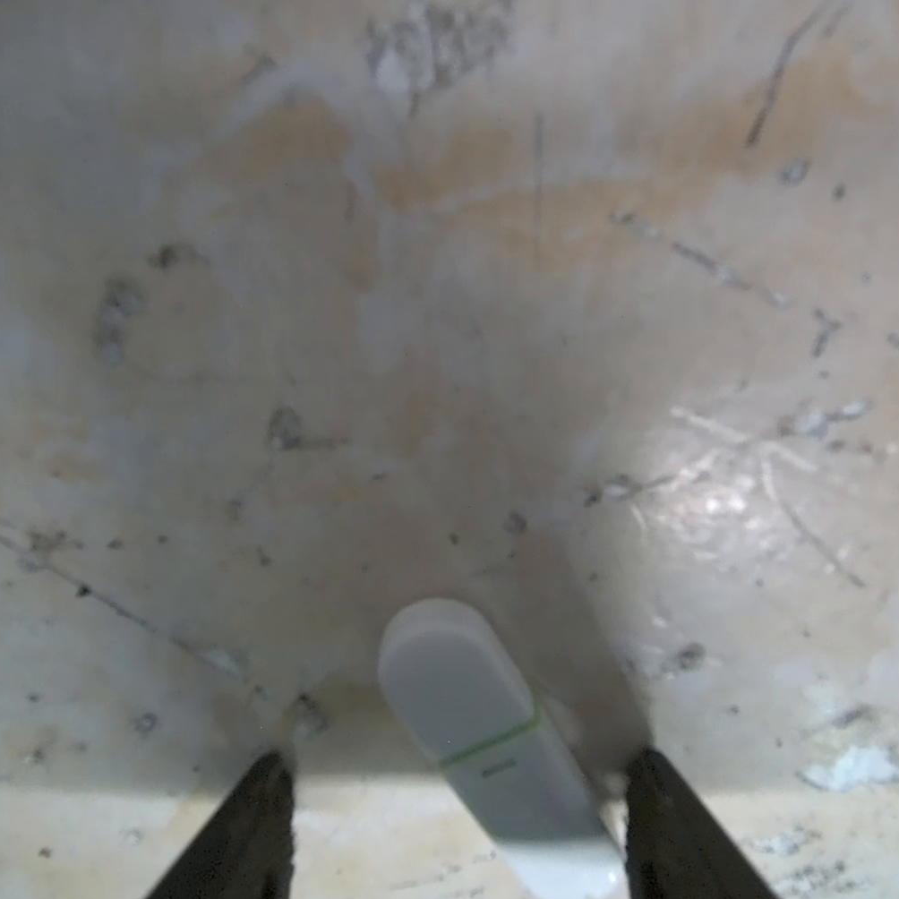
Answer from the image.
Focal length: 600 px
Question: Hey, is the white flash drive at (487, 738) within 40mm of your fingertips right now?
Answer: yes

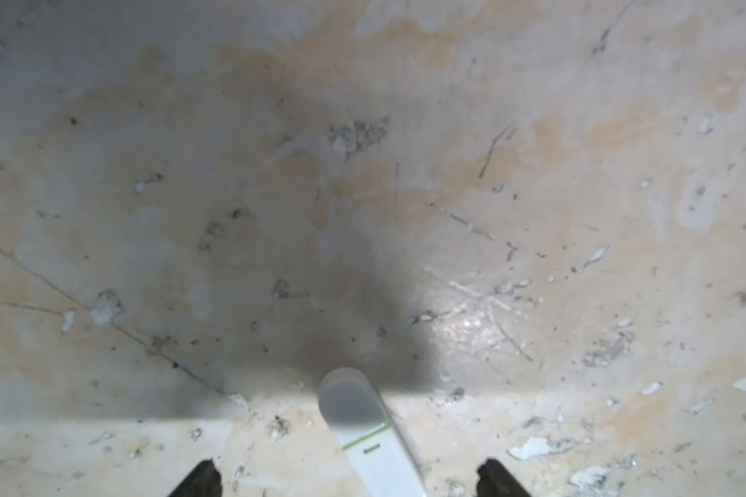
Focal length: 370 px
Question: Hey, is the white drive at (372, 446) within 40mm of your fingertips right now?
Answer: yes

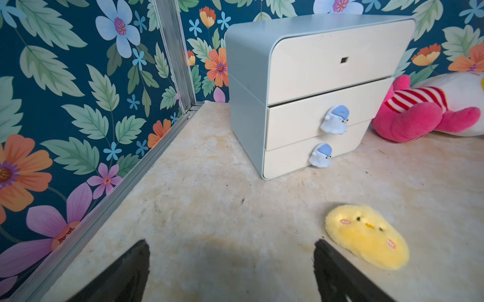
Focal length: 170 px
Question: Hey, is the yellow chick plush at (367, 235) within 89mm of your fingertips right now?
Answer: no

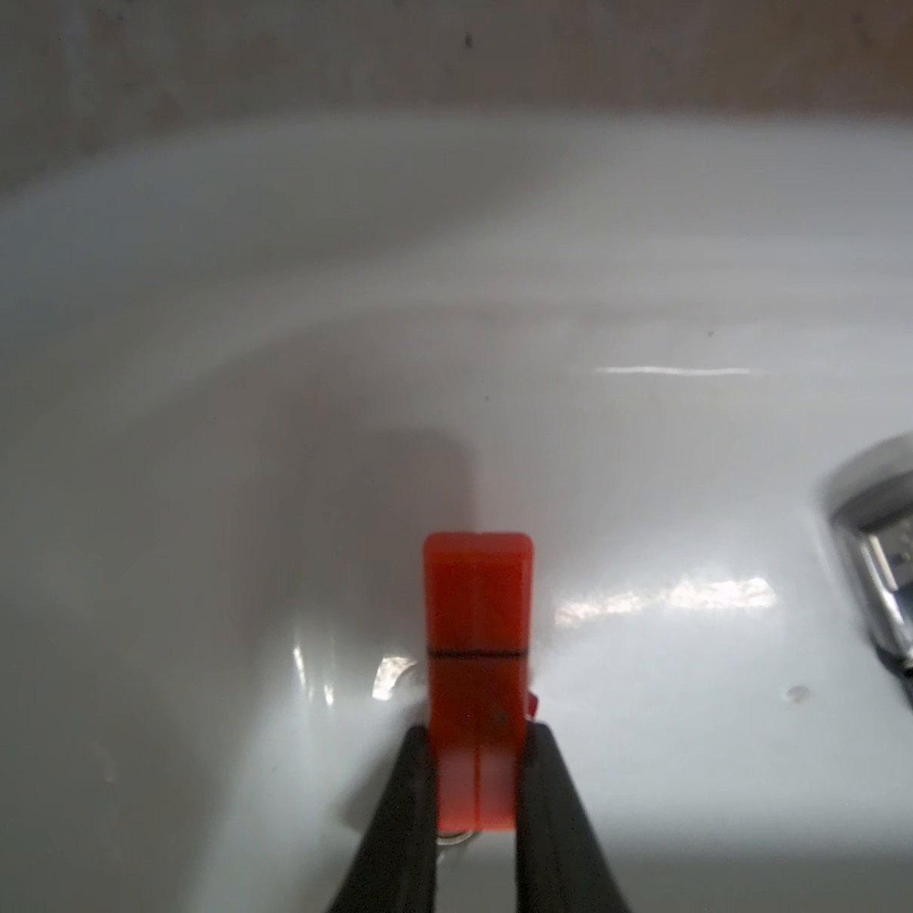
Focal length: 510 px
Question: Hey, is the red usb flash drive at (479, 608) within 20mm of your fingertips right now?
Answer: no

